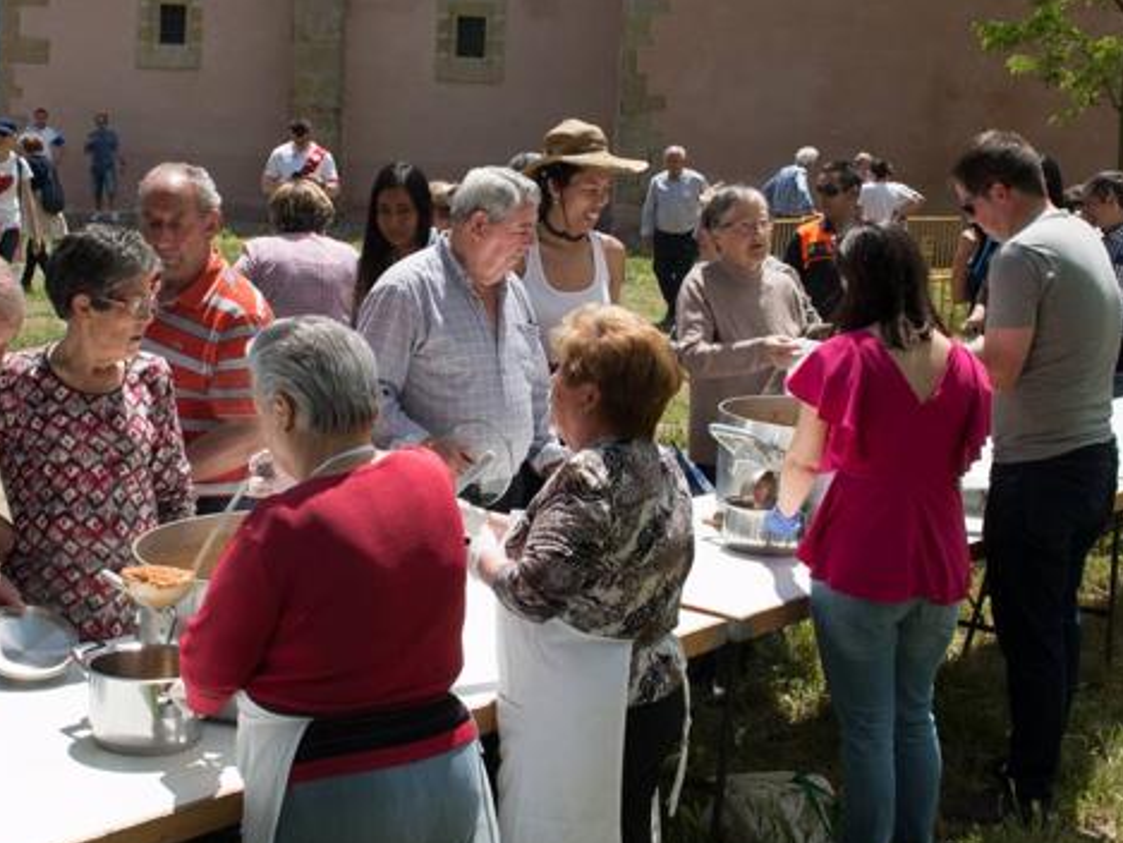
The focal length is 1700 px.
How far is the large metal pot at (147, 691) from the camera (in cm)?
294.7
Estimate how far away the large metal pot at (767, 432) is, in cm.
468.0
